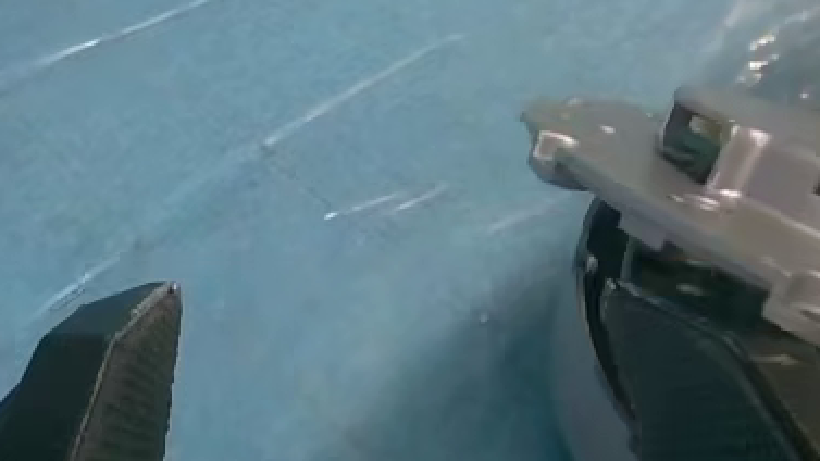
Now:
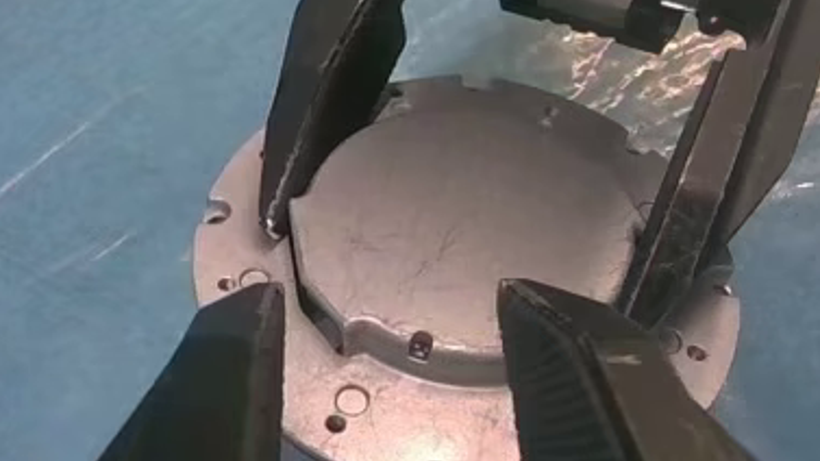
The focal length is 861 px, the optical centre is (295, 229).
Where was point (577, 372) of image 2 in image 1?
on the gripper
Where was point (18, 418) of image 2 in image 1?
[312, 356]
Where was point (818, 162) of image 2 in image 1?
out of view
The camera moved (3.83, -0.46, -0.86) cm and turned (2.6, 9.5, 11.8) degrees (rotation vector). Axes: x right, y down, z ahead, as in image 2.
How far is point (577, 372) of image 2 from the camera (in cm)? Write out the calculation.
Match in image 1: it moves with the camera, so can't triangulate
Depth by eye: about 7.4 cm
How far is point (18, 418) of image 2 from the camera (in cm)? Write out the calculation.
Match in image 1: (312, 356)
Lens distortion: small
Corrected for the turn = (312, 356) rotated by (-2.6, -9.5, -11.8) degrees = (199, 406)
Parallax in x = 199 - 18 = 181 px
Pixels from centre = 199 - 295 = -96 px
Depth = (focal length * move right - pixels from centre * move ahead) / parallax = (861 * 3.83 - (-96) * (-0.86)) / 181 = (3297.63 - 82.56) / 181 = 3215.07 / 181 = 17.8 cm
